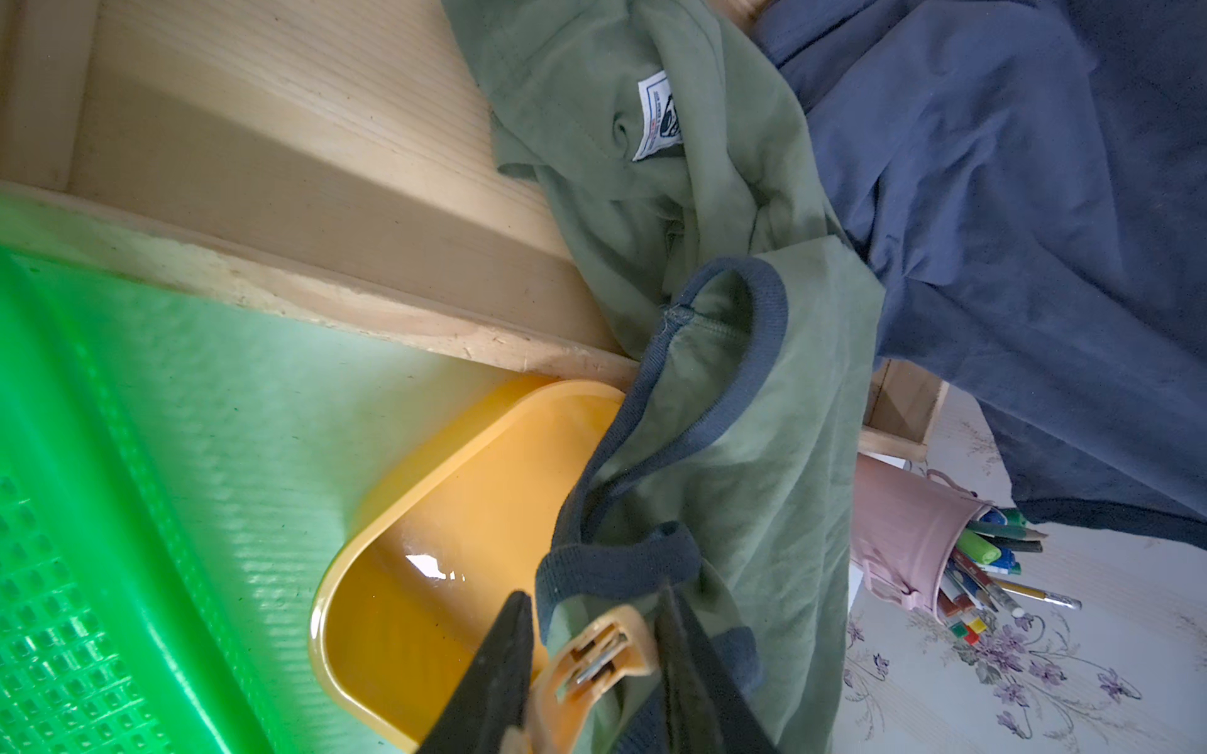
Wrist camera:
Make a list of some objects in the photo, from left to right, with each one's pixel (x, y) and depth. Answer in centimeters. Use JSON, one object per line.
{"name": "wooden box", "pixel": [326, 163], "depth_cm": 17.5}
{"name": "yellow plastic container", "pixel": [466, 521], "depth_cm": 23.9}
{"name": "pink cup", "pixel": [906, 526], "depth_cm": 31.4}
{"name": "green marker", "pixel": [977, 548], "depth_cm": 28.3}

